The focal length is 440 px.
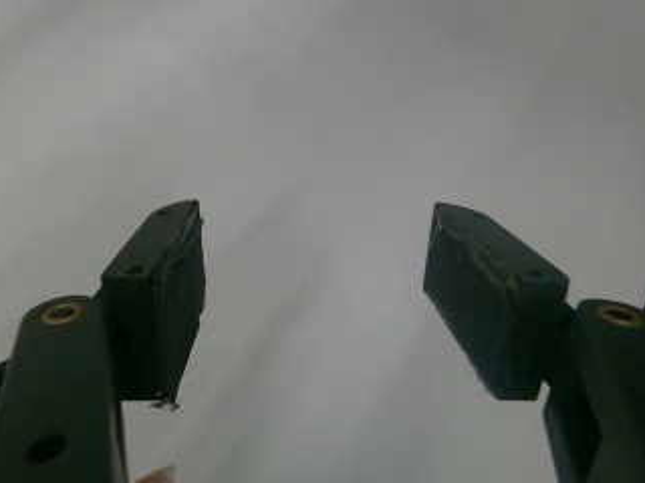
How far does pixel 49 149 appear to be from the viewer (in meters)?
0.18

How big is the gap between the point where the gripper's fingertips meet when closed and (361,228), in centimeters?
8.4

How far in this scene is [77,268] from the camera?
6.50 inches

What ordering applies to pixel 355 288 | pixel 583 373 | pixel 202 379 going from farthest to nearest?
1. pixel 355 288
2. pixel 202 379
3. pixel 583 373

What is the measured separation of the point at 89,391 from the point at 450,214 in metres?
0.08

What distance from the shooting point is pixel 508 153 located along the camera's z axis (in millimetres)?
224

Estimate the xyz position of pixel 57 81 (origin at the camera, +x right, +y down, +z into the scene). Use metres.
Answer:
(-0.123, -0.074, 0.192)

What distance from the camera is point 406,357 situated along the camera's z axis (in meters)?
0.18

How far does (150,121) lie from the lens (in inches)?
7.63

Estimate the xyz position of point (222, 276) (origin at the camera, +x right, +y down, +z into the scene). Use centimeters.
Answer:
(-4.1, 1.4, 17.5)

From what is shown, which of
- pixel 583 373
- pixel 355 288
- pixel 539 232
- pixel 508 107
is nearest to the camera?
pixel 583 373

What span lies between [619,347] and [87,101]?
0.21m

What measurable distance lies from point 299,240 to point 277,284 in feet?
0.07

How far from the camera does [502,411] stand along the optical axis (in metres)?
0.18

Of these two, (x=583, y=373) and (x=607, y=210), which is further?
(x=607, y=210)

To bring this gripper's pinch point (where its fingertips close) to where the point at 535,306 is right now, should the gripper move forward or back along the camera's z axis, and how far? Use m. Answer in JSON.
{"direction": "back", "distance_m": 0.032}

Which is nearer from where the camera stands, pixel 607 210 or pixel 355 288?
pixel 355 288

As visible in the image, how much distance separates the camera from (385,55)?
9.17 inches

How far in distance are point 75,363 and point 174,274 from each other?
25mm

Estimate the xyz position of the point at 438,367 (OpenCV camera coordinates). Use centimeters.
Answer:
(4.6, 5.1, 17.9)

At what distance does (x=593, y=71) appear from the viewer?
0.26m

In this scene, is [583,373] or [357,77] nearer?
[583,373]

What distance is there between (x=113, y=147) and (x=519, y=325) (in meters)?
0.17

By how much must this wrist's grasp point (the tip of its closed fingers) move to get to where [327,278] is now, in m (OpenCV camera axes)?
(0.001, 0.014, 0.072)

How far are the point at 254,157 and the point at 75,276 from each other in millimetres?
90

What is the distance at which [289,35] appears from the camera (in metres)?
0.23

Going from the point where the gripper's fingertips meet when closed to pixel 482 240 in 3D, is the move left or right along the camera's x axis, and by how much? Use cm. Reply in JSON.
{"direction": "right", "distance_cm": 3.2}
